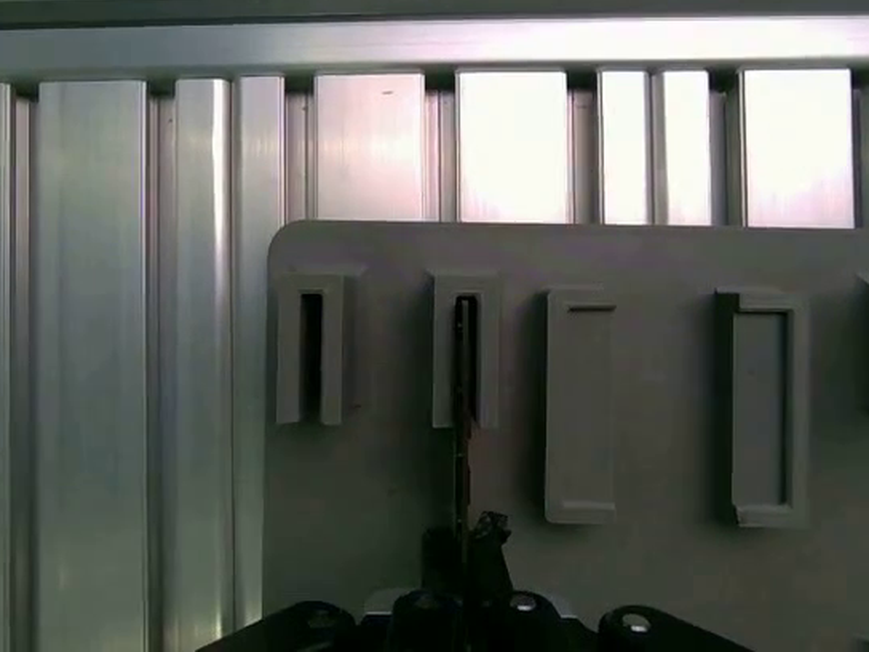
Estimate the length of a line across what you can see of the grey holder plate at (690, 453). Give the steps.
Physical size ≈ 10.4 cm
Edges: (593, 619), (599, 228)
Apparent size = √((599 - 593)² + (619 - 228)²) = 391 px
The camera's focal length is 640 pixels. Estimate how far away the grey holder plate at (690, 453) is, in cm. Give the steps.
Distance from the camera = focal length × physical size / apparent size = 640 × 10.4 / 391 = 17.0 cm
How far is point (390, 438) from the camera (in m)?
0.168
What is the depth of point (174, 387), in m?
0.176
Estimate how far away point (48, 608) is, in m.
0.175
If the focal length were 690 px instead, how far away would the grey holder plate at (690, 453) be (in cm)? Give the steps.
Distance from the camera = focal length × physical size / apparent size = 690 × 10.4 / 391 = 18.4 cm
